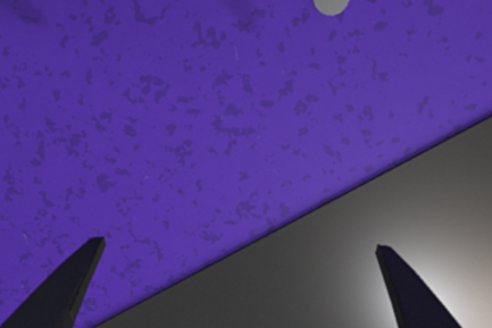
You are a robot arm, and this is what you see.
I need to know whether pixel (363, 7) is less than 0.2 metres from the hand's fingertips.
Options: Yes | No
Yes

Should the hand be moved left or right to match up with pixel (349, 86)?
Options: left | right
right

How far does the hand have to reach forward to get level with pixel (349, 86)?
Options: 0.172 metres | 0.103 metres
0.103 metres

